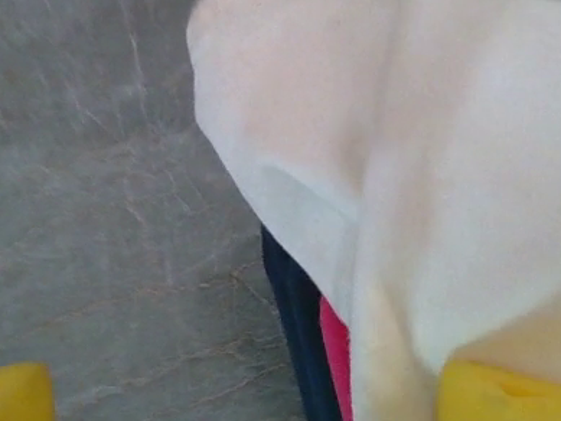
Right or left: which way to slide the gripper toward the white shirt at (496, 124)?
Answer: Right, judging by the image.
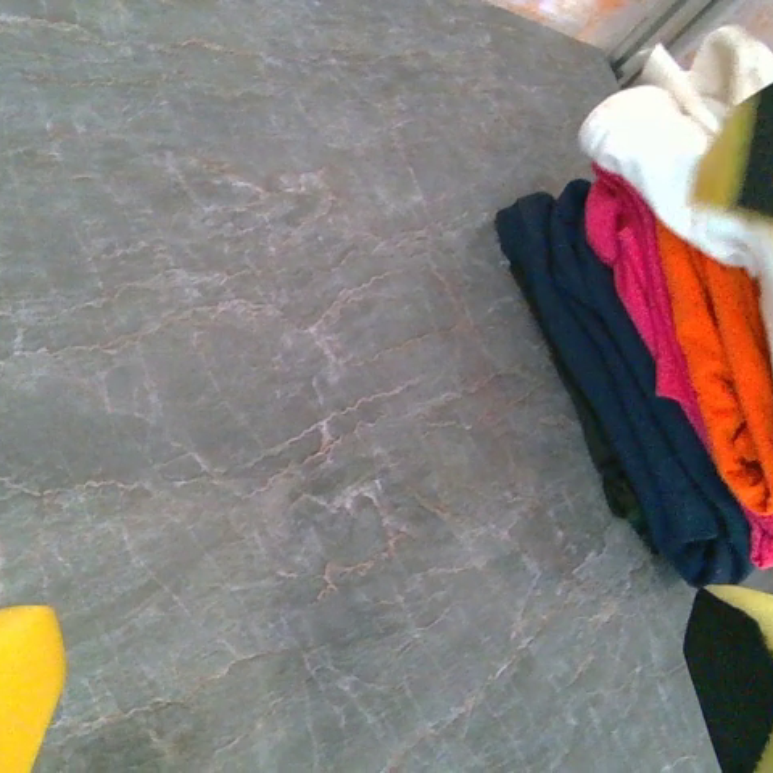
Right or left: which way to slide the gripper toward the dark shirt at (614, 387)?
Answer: Right, judging by the image.
